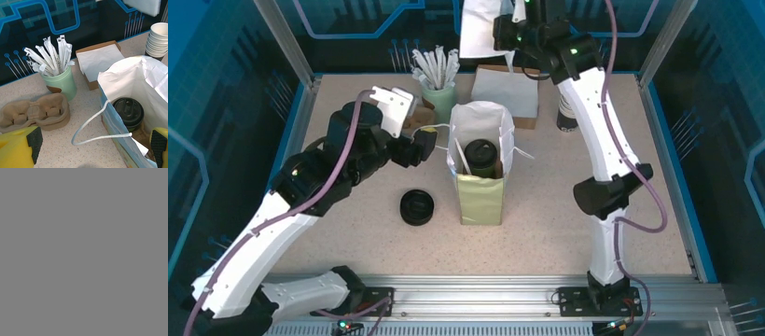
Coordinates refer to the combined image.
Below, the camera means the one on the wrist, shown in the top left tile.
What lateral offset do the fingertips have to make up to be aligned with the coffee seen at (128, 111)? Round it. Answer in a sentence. The horizontal offset in the image from the tool tip to the coffee seen at (128, 111) is 9cm right.
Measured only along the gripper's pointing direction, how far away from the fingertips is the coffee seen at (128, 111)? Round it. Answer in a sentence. Along where the gripper points, the separation between its tips and the coffee seen at (128, 111) is 22cm.
